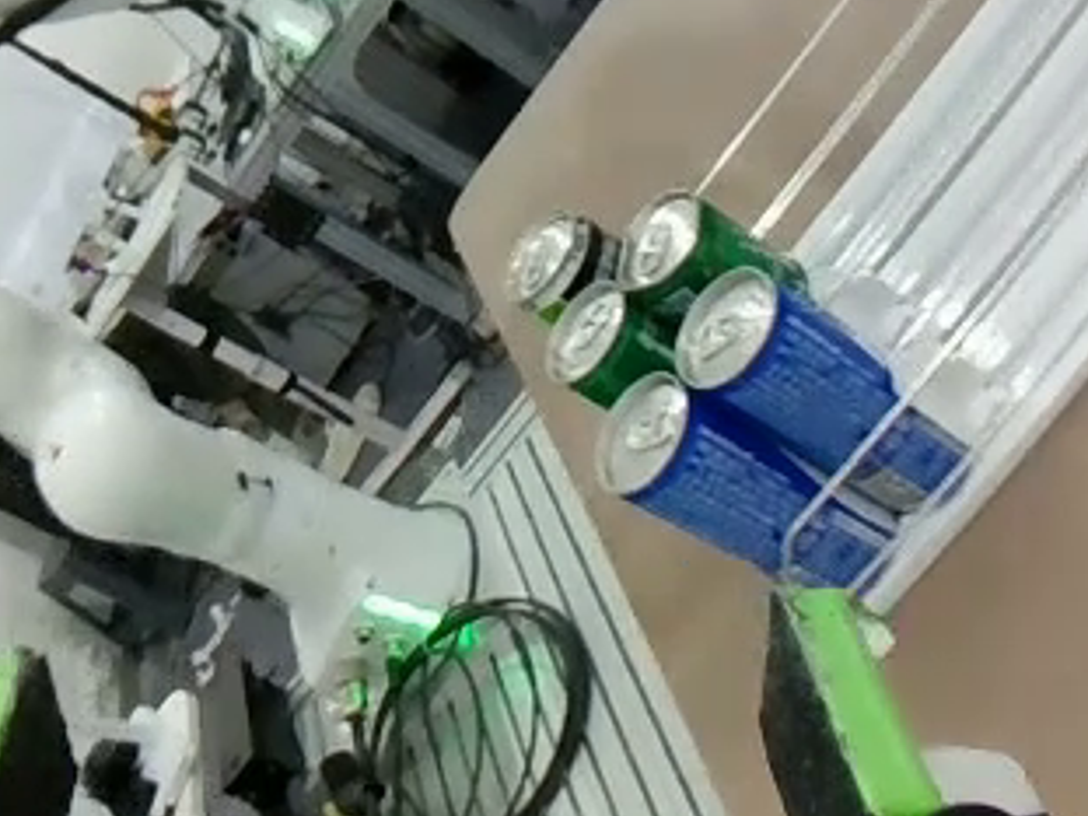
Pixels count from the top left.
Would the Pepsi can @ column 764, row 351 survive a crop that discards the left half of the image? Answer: yes
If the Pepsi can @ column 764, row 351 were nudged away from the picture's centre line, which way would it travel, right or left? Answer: right
